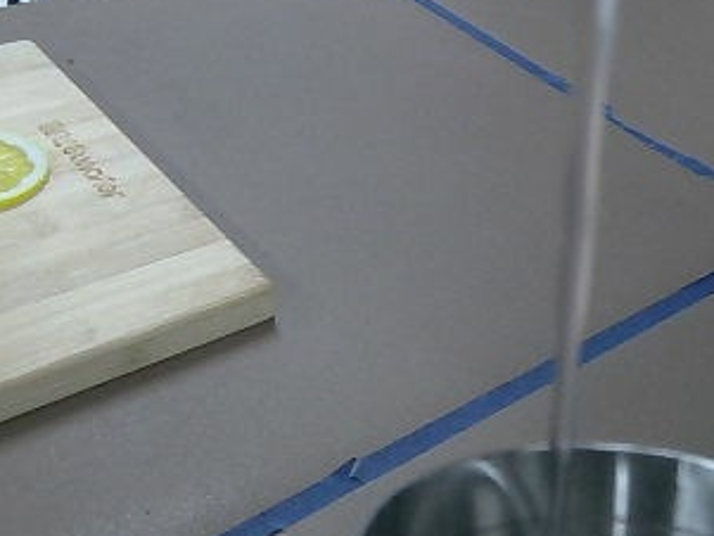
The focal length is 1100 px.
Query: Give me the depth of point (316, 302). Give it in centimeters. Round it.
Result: 45cm.
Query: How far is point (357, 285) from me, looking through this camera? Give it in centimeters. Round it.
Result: 46cm.
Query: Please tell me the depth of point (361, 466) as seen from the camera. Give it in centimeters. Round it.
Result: 38cm.
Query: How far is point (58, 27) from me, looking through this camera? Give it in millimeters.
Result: 635mm.
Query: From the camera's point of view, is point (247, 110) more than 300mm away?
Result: Yes.
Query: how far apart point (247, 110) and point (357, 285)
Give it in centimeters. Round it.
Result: 15cm.
